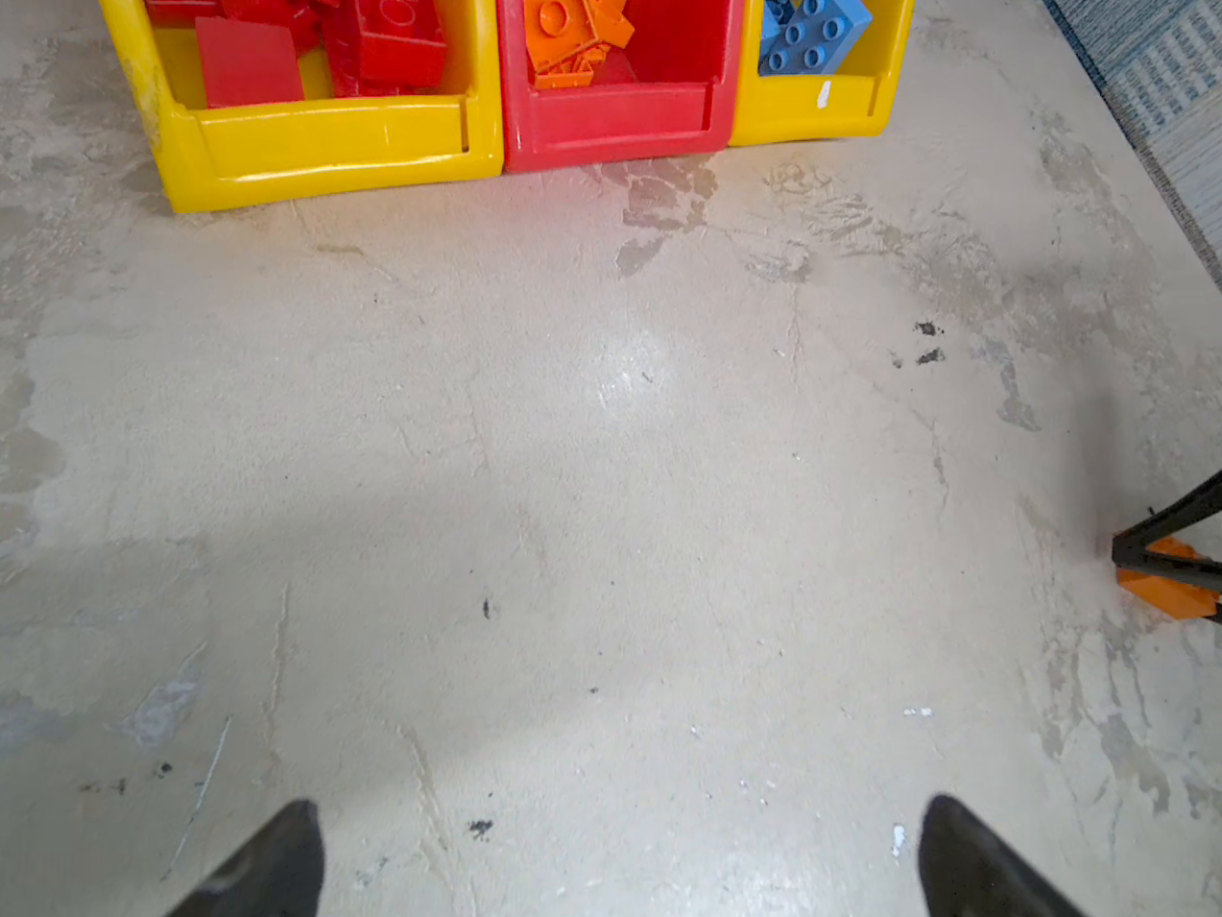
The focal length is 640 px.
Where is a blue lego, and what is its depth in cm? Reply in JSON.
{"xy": [831, 17], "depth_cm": 32.8}
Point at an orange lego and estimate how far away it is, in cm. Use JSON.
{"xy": [1177, 602], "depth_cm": 35.6}
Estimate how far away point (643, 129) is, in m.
0.290
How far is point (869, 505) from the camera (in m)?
0.310
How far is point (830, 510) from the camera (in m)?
0.300
